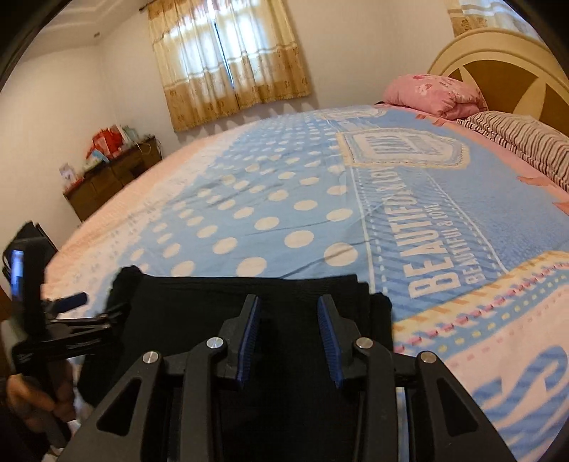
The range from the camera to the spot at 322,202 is 10.8 inches.
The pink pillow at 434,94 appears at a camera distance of 23.8 inches.
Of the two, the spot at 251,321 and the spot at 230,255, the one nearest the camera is the spot at 251,321.
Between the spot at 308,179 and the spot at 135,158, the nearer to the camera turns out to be the spot at 308,179.
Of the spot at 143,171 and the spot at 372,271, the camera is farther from the spot at 143,171.
